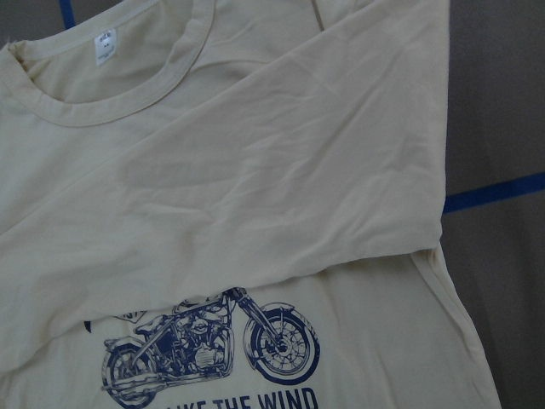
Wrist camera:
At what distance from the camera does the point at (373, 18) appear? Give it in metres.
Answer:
0.237 metres.
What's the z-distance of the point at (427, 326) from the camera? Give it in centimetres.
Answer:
23.6 centimetres.
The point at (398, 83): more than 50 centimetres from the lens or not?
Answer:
No.
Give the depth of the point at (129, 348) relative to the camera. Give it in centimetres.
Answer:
30.0 centimetres.
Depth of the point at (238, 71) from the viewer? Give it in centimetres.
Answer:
27.0 centimetres.
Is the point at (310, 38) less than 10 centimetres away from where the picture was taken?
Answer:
No.
